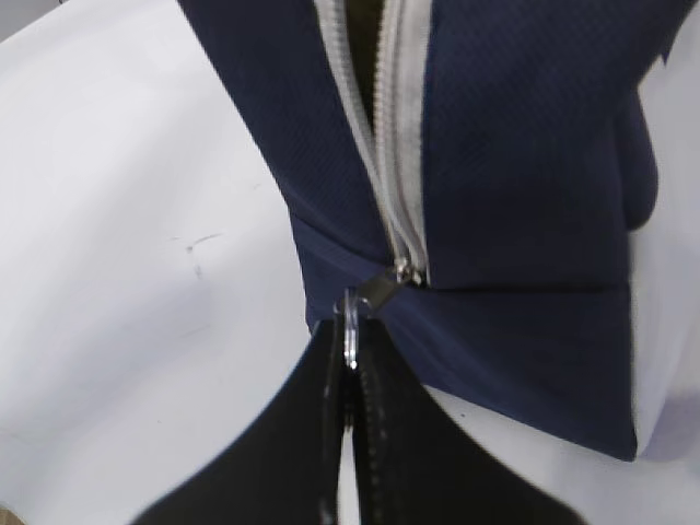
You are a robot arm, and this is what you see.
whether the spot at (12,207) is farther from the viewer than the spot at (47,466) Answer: yes
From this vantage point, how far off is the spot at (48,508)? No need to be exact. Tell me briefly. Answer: 23 centimetres from the camera.
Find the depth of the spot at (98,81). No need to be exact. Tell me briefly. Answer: About 47 centimetres.
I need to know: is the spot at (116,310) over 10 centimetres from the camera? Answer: yes
